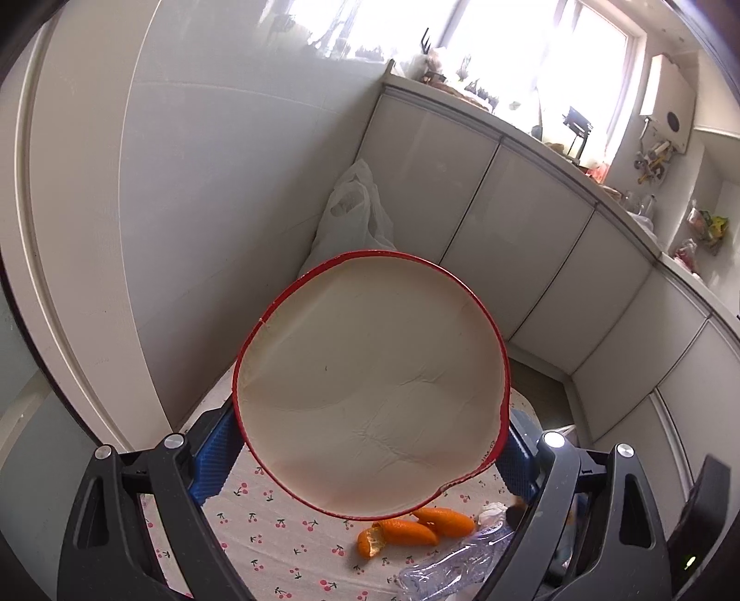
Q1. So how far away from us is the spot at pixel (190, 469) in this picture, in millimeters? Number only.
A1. 65

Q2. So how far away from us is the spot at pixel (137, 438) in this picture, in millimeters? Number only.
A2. 189

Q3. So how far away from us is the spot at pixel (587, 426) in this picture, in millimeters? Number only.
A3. 782

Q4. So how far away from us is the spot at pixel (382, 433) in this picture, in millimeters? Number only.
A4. 94

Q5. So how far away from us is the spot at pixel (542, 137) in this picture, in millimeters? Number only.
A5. 964

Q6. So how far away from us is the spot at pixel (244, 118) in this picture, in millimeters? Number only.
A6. 306

